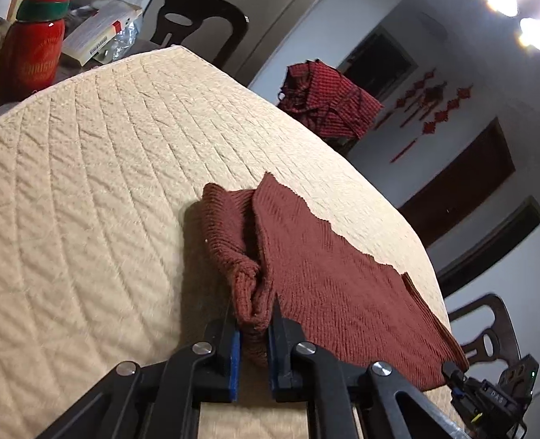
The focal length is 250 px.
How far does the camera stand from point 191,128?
27.5 centimetres

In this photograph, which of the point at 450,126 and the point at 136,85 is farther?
the point at 450,126

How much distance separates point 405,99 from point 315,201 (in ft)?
10.84

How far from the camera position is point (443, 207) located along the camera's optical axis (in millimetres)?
2460

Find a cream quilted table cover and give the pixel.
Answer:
[73,198]

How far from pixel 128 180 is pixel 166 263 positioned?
0.08 metres

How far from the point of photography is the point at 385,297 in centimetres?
26.7

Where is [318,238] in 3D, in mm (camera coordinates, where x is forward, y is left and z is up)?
(243, -48, -19)

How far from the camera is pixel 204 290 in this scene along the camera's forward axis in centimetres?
15.7

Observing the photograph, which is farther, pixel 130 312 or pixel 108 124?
pixel 108 124

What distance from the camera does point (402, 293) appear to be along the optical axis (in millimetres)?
321

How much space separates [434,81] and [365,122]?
2415 millimetres

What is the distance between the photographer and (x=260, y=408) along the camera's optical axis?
124mm

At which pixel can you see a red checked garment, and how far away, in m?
[328, 97], 1.007 m

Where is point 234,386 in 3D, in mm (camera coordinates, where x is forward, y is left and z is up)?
(61, 10, -49)

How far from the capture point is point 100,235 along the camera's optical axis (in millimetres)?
130

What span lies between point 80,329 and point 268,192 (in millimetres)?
194

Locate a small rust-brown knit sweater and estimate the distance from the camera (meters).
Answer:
[320, 263], 0.214 meters

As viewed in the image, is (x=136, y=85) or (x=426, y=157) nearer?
(x=136, y=85)

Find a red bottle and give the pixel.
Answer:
(35, 52)

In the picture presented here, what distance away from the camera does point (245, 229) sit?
0.582ft
